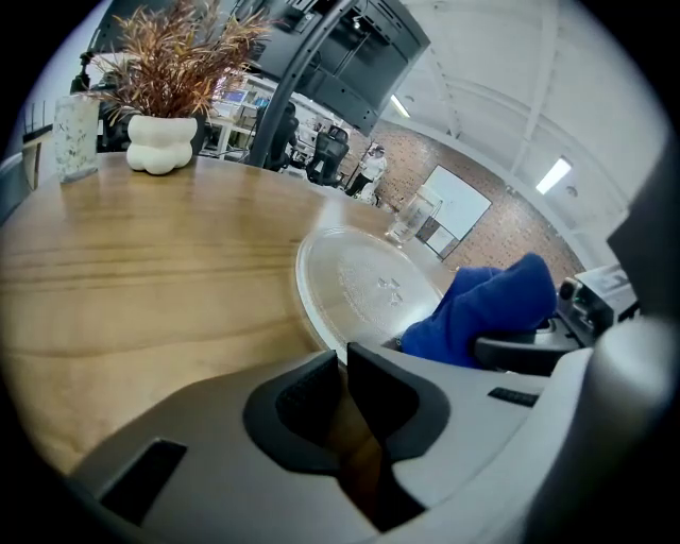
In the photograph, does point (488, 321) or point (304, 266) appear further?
point (304, 266)

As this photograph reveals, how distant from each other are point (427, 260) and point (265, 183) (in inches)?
18.89

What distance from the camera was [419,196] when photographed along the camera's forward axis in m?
0.36

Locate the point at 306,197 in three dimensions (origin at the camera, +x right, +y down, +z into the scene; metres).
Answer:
(-0.074, -0.158, 0.318)

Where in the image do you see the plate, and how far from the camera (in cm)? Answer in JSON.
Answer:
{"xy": [372, 282], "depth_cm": 20.0}

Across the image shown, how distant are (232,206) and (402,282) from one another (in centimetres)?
26.0

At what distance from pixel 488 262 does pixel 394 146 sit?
12.012 feet

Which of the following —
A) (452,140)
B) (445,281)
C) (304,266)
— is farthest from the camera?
(452,140)

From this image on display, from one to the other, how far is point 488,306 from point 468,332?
25mm

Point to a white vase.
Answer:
[160,139]

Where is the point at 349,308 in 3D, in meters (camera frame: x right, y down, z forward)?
(0.007, 0.036, 0.153)

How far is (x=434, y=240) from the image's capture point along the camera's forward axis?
309.7 cm

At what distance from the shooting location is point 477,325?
0.10m

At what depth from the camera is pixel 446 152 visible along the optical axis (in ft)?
9.36

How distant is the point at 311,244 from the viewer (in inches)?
7.56

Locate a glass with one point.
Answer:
(78, 133)

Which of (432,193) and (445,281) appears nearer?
(432,193)

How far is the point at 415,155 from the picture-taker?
3.26 metres

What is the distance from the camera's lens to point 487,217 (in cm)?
263.4

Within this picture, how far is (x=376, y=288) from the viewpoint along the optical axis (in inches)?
7.69
